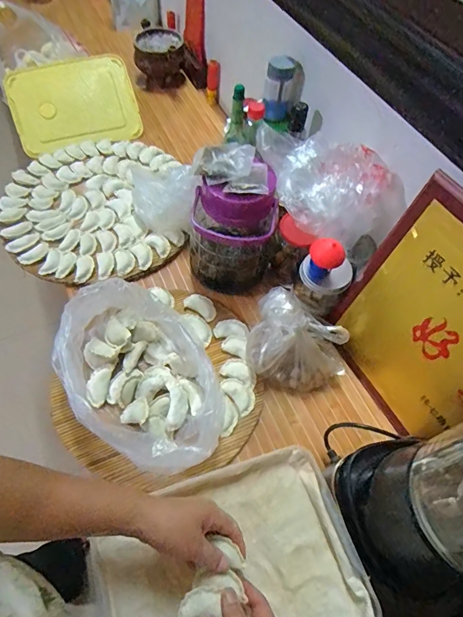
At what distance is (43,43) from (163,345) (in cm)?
100.0

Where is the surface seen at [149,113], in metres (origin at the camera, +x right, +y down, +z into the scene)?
(-0.227, -0.540, 1.065)

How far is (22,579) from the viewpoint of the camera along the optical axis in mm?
348

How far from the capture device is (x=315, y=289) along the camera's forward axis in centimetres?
67.7

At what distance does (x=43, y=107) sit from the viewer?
97.7cm

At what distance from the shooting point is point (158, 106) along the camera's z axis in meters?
1.11

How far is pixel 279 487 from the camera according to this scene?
53.4cm

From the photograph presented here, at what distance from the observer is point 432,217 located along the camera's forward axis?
506mm

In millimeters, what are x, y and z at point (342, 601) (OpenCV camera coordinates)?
(131, 349, 469)

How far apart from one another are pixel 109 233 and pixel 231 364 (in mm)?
396

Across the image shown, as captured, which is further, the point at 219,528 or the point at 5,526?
the point at 219,528

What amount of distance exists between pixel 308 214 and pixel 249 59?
0.80 metres

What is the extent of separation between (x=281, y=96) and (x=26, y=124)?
658 mm

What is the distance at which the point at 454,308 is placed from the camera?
1.738ft

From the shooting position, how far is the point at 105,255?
0.79 meters

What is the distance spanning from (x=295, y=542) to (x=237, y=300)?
435 mm

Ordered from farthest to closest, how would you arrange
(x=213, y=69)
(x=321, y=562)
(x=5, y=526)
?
(x=213, y=69)
(x=321, y=562)
(x=5, y=526)

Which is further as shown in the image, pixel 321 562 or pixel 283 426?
pixel 283 426

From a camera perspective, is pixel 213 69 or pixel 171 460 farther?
pixel 213 69

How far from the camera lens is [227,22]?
1.08 metres

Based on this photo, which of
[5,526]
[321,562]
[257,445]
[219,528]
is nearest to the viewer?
[5,526]

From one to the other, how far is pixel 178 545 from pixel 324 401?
1.148 ft

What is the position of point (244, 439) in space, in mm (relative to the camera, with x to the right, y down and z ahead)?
(19, 212, 629)
